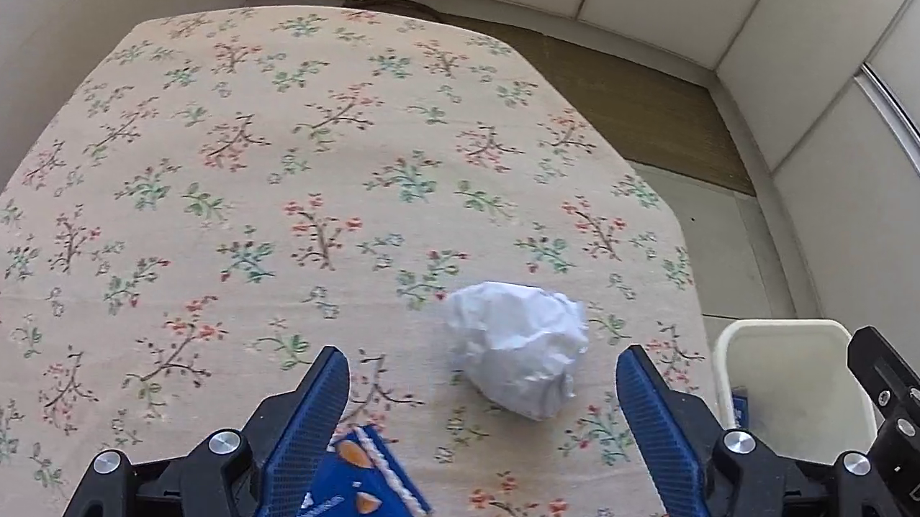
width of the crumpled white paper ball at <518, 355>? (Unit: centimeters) For the crumpled white paper ball at <518, 355>, the width is 6.9 centimeters.
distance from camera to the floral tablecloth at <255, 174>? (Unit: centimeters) The floral tablecloth at <255, 174> is at a depth of 28.8 centimeters.
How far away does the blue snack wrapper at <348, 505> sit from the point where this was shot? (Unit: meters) The blue snack wrapper at <348, 505> has a depth from the camera of 0.178 meters.
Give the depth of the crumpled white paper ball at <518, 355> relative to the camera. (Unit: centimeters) The crumpled white paper ball at <518, 355> sits 20.6 centimeters from the camera.
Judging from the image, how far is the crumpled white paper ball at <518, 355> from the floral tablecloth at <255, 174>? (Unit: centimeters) The real-world distance between the crumpled white paper ball at <518, 355> and the floral tablecloth at <255, 174> is approximately 22.4 centimeters.
